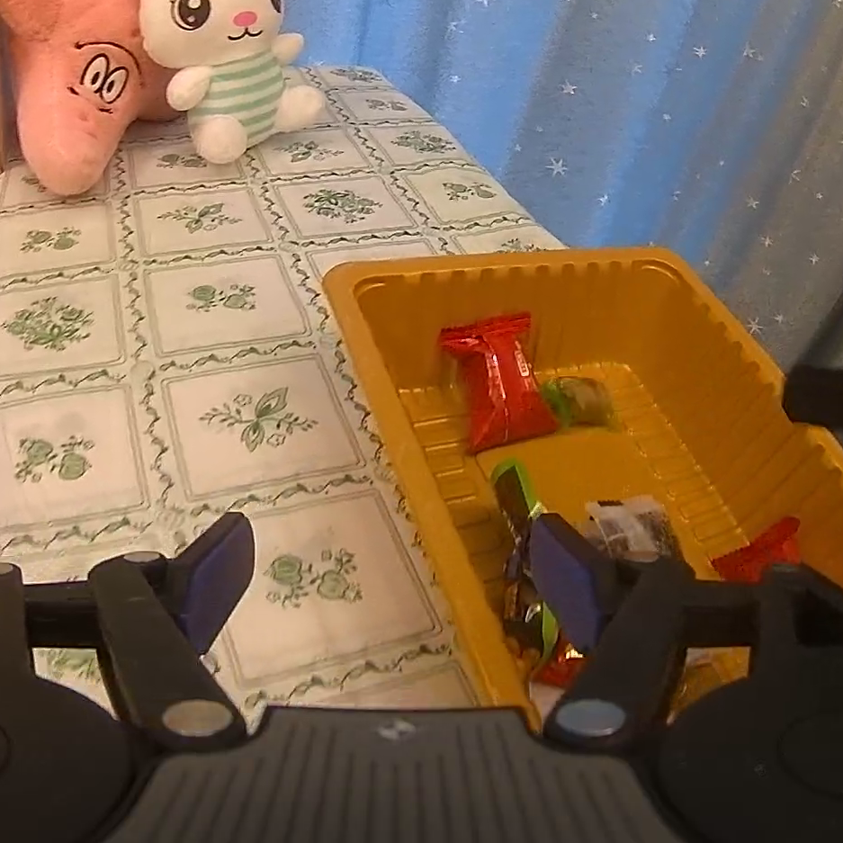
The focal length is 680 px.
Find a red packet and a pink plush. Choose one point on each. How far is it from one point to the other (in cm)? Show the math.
Red packet: pixel (498, 384), depth: about 32.4 cm
Pink plush: pixel (78, 74), depth: about 42.4 cm
Offset in the image plane: about 35.9 cm
Depth offset = 42.4 - 32.4 = 10.0 cm
Distance = sqrt(offset in the image plane^2 + depth offset^2) = sqrt(35.9^2 + 10.0^2) = 37.3 cm
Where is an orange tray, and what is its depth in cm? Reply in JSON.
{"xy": [836, 461], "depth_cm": 27.0}
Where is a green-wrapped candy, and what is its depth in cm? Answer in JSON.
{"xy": [579, 399], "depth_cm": 35.7}
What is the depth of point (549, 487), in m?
0.323
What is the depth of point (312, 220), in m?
0.449
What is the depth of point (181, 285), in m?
0.377
